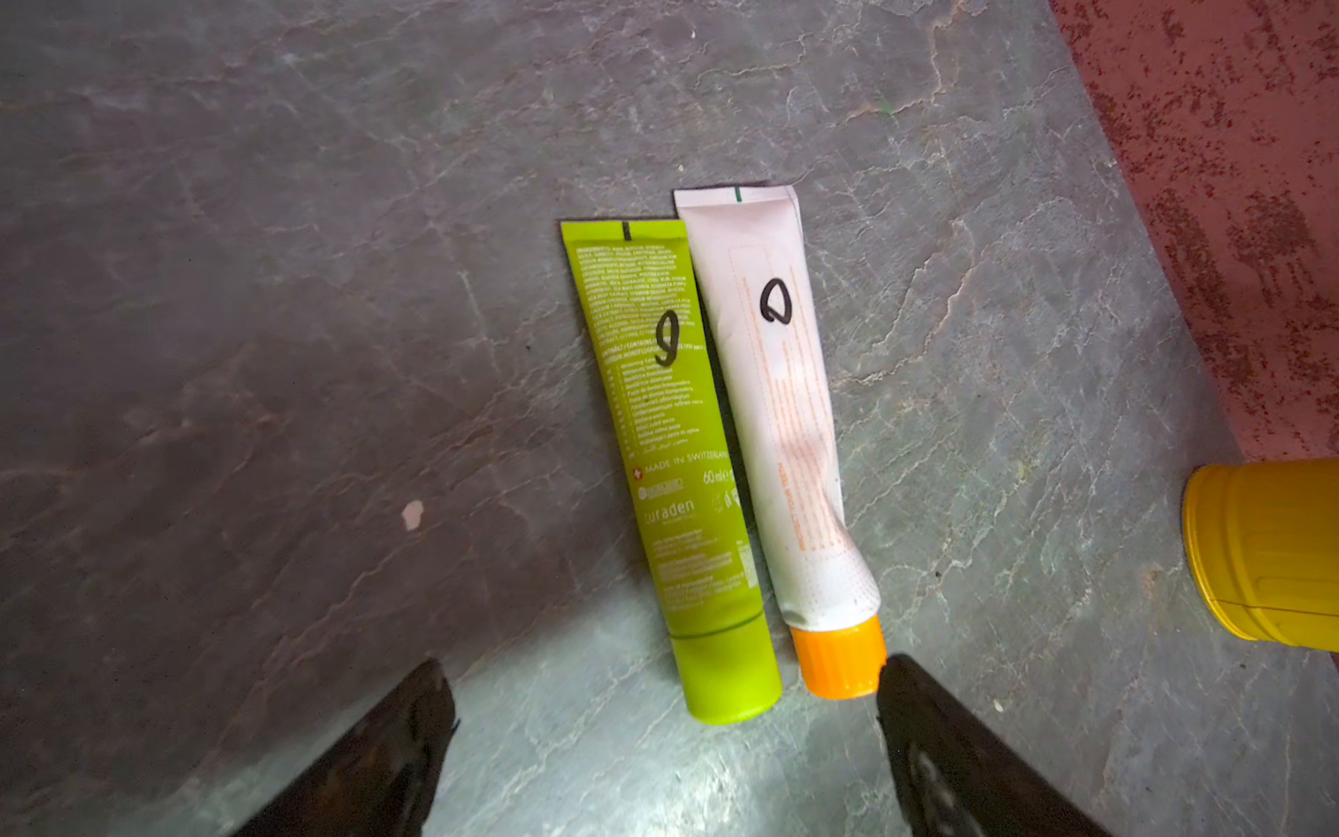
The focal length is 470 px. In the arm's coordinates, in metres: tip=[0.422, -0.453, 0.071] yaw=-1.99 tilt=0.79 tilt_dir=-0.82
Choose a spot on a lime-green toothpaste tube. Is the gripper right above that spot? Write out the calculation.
Lime-green toothpaste tube: at (630, 259)
Where the gripper would land: (602, 633)
Gap right in the image: about 0.004 m
Gap up in the image: about 0.114 m
Image right, in the arm's axes = (cos(yaw), sin(yaw)) = (cos(-1.99), sin(-1.99)) = (-0.407, -0.913)
Image up, in the arm's axes = (-sin(yaw), cos(yaw)) = (0.913, -0.407)
Move = gap right * image right + gap up * image up = 0.004 * (-0.407, -0.913) + 0.114 * (0.913, -0.407) = (0.102, -0.050) m
New position = tip + move = (0.422, -0.453) + (0.102, -0.050) = (0.524, -0.503) m
Distance to move = sqrt(0.102^2 + (-0.050)^2) = 0.114 m
Lined up (within 0.02 m)? 0.114 >= 0.02, so no
